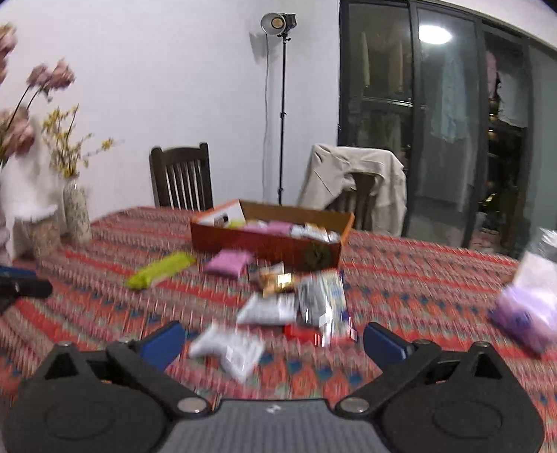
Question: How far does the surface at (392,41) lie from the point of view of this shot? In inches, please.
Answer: about 68.4in

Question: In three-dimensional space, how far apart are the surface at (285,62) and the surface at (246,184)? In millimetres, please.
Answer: about 969mm

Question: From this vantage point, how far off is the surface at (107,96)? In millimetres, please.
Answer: about 773mm

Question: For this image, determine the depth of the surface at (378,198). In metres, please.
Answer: about 1.328m

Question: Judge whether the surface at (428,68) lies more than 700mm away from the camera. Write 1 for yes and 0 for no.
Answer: 1

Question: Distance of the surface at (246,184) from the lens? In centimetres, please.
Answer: about 184.7cm

